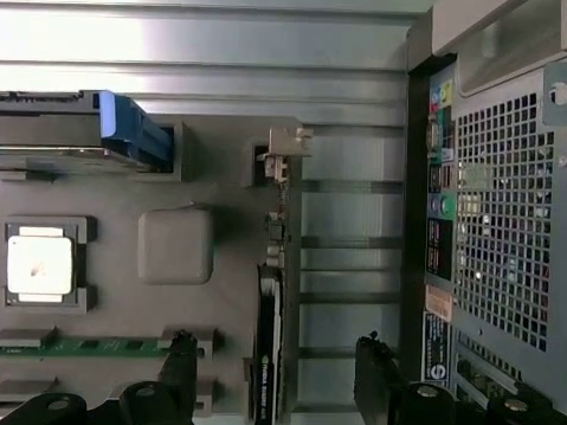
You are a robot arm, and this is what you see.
Distance from camera: which is greater, pixel (548,369) or the gpu located at (265,358)? the gpu located at (265,358)
I want to know how far pixel (539,29) is from the camera. Give it in mm. A rough figure will do. Write numbers in words. two hundred eighteen millimetres
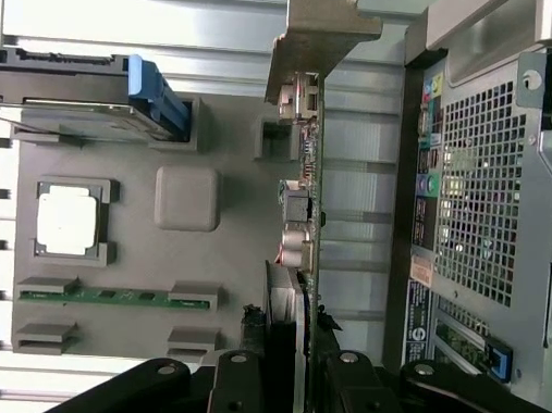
Distance from camera: which is greater, pixel (217,65) or pixel (172,405)? pixel (217,65)
I want to know how far pixel (147,305) is from the camera. Give it in mm. A rough figure will do. Write numbers in words. three hundred eight millimetres
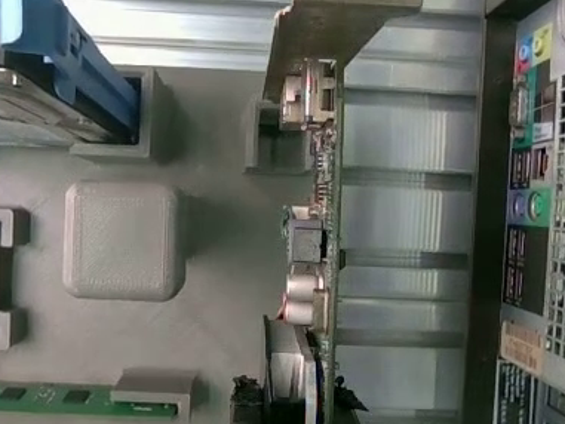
Distance from camera: which is greater, the gpu located at (313,233) or pixel (137,25)? pixel (137,25)
I want to know how far pixel (313,76) is from the camera. Give it in mm. A rough figure will do. Write numbers in words. one hundred thirty-nine millimetres
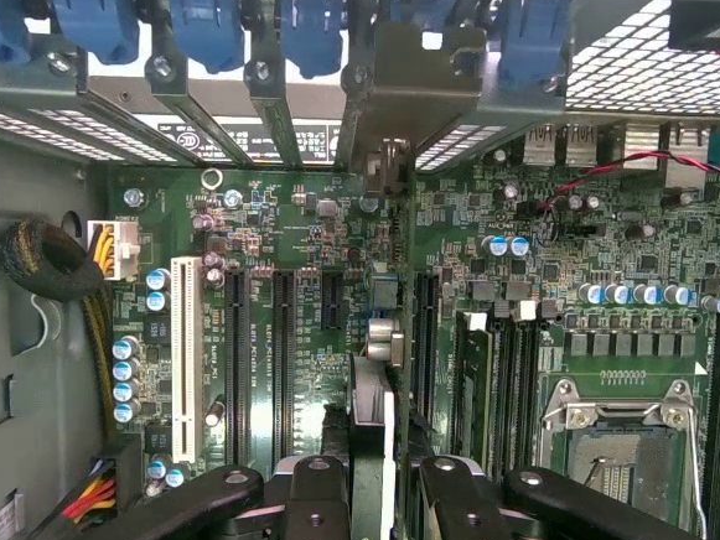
Distance from camera: which is greater, the gpu located at (372,430) or the green motherboard located at (549,281)? the green motherboard
I want to know how far pixel (628,424) is from the camera. Give it in mm. A rough figure will do. Write numbers in words. two hundred twenty-seven millimetres
